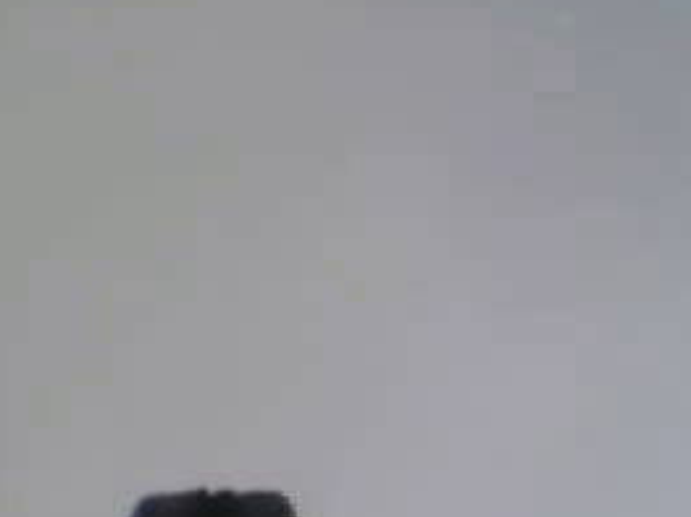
distance from camera to the spot at [266, 347]:
65 cm
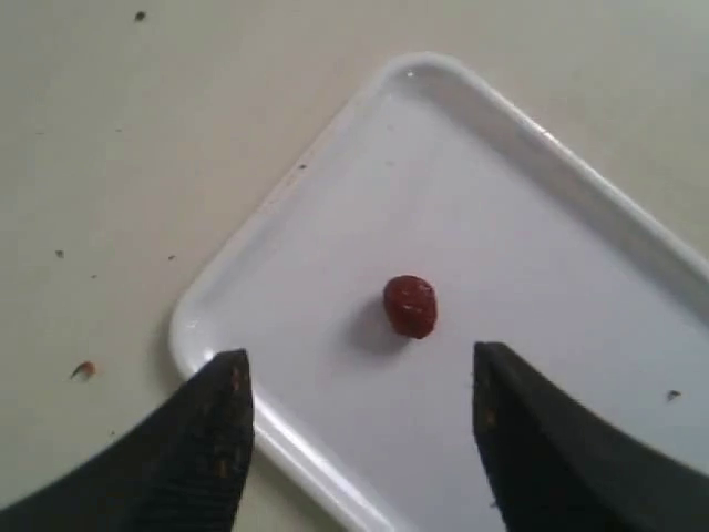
distance from camera to the spot at [516, 135]:
26 cm
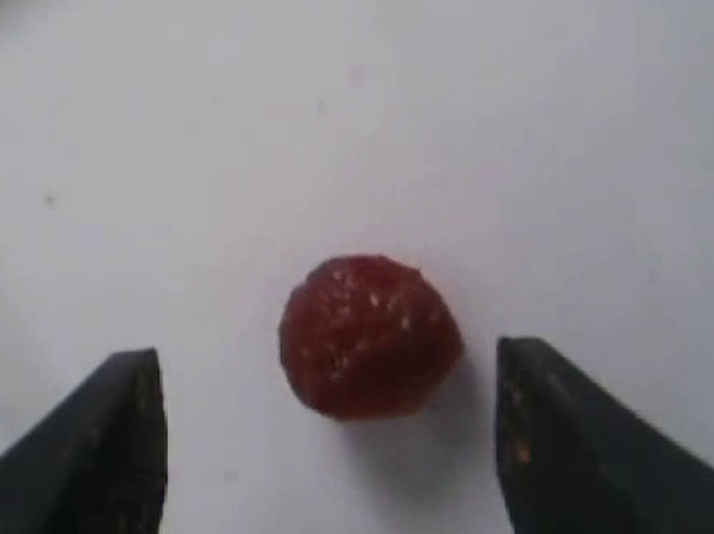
distance from camera to the spot at [570, 115]:
13 cm
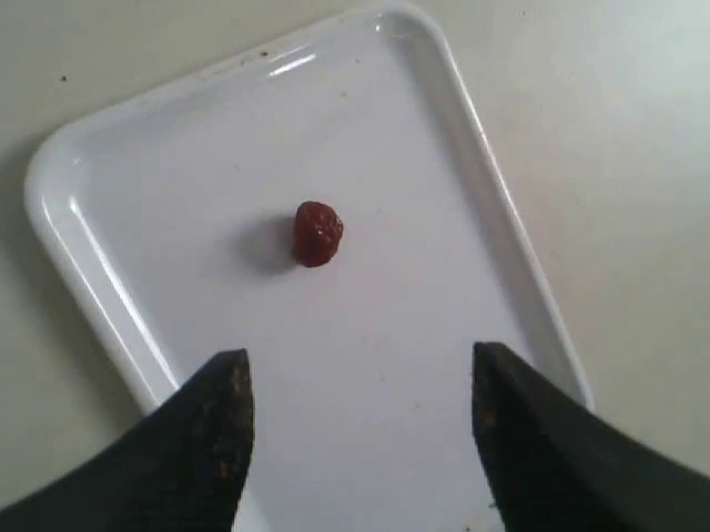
distance from camera to the spot at [276, 133]:
24 cm
